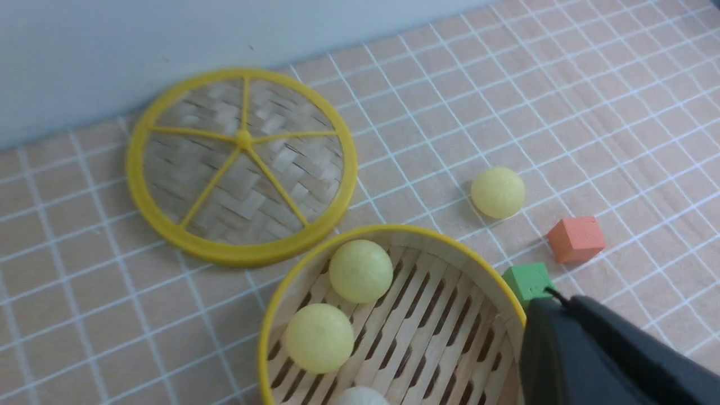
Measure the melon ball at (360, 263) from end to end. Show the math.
Real size ~ 5.3 cm
Endpoints: (360, 239), (360, 303)
Size in the image = 303 - 239 = 64 px
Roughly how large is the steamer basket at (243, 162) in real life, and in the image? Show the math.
Real size ~ 21.8 cm
Endpoints: (132, 136), (350, 197)
Size in the image = sqrt((350 - 132)**2 + (197 - 136)**2) = 226 px
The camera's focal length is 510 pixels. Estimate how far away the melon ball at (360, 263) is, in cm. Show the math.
Depth = focal length * real size / size in the image = 510 * 5.3 / 64 = 42.2 cm
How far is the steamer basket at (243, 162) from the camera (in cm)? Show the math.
Depth = focal length * real size / size in the image = 510 * 21.8 / 226 = 49.2 cm
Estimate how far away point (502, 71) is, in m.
0.628
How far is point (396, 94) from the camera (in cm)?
58.7
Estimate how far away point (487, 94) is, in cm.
60.7
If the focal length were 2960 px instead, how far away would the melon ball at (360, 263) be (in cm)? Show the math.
Depth = focal length * real size / size in the image = 2960 * 5.3 / 64 = 245.1 cm
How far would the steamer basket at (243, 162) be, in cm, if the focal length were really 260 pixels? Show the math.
Depth = focal length * real size / size in the image = 260 * 21.8 / 226 = 25.1 cm
